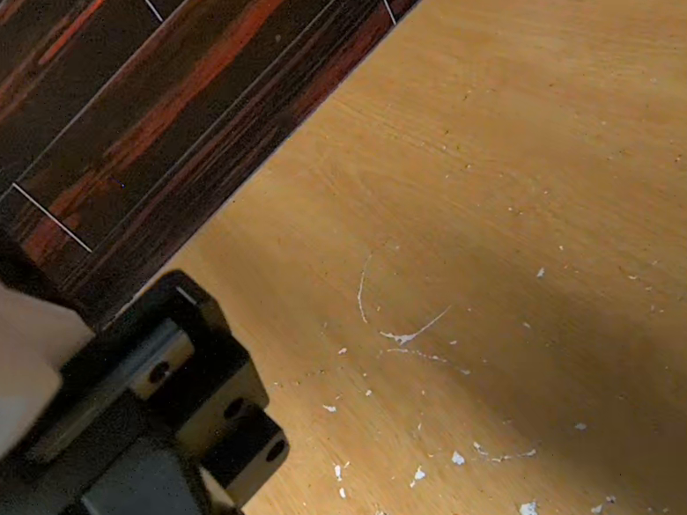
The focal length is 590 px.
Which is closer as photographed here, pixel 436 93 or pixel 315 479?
pixel 315 479

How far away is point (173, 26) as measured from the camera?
2.130 ft

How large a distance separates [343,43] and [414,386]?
1.598ft

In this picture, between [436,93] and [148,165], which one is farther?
[148,165]

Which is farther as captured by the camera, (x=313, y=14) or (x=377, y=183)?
(x=313, y=14)

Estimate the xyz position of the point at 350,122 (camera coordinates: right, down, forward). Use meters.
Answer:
(0.004, -0.126, 0.637)

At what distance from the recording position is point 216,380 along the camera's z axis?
0.141 metres

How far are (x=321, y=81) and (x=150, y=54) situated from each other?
214 mm

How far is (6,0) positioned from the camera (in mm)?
560

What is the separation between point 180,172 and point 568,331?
1.617ft

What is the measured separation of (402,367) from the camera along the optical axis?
41.6cm

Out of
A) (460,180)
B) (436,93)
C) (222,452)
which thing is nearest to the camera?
(222,452)

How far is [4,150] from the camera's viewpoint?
60.0cm

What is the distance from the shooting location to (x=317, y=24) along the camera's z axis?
2.415 ft

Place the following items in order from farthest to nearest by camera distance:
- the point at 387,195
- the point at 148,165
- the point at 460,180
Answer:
the point at 148,165, the point at 387,195, the point at 460,180

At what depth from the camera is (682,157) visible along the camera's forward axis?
1.354ft

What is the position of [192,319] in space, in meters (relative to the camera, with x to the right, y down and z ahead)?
(-0.036, 0.014, 0.135)

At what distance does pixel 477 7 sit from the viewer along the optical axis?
0.640 m

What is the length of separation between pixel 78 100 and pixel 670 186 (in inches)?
21.40

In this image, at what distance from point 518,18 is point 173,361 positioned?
21.54 inches

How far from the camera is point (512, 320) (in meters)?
0.397

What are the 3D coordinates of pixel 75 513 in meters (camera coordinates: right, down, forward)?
(-0.052, 0.046, 0.105)

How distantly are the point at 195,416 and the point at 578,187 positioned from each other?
36.8 cm
